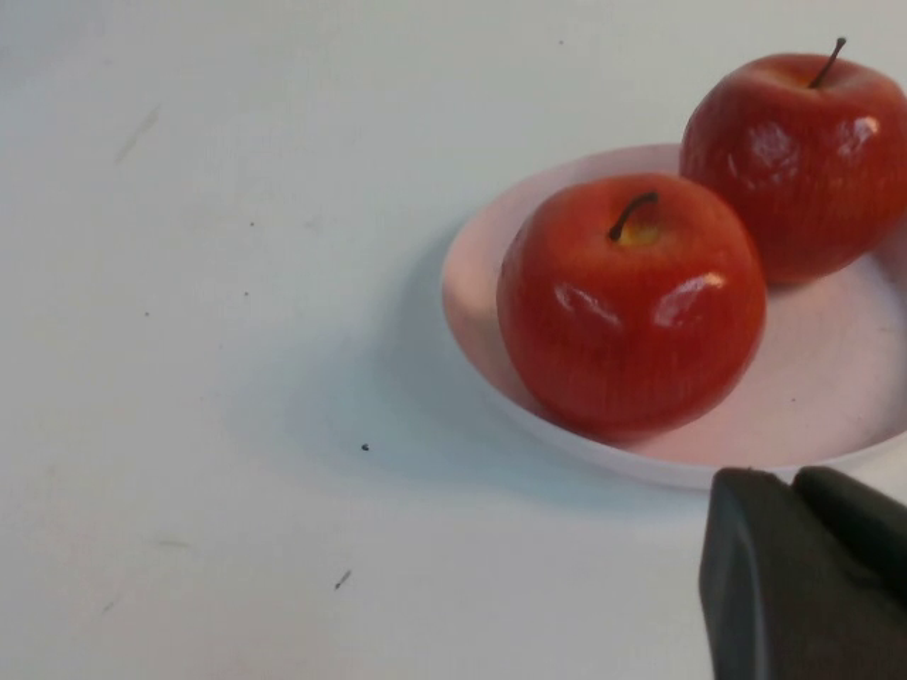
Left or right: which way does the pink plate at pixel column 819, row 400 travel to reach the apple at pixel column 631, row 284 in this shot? left
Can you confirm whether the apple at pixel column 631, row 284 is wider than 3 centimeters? yes
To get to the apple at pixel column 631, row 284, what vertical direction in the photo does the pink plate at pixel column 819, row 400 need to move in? up
